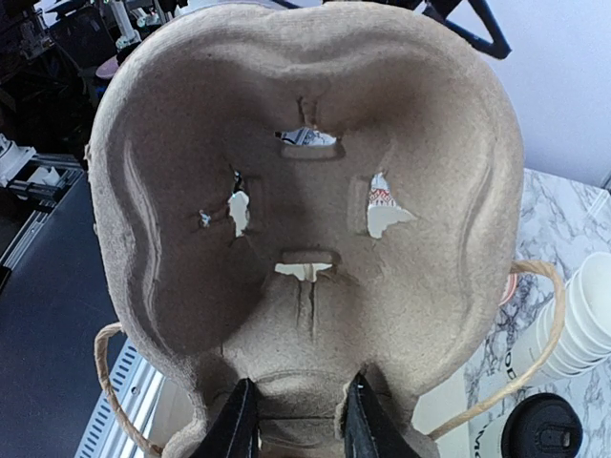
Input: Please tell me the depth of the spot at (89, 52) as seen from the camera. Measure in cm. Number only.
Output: 169
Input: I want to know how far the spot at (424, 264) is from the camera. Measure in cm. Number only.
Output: 8
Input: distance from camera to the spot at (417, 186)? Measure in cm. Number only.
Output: 8
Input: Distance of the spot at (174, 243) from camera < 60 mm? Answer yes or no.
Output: No
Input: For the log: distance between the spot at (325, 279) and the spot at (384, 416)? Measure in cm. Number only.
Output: 5
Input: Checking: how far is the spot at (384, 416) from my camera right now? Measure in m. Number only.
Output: 0.07
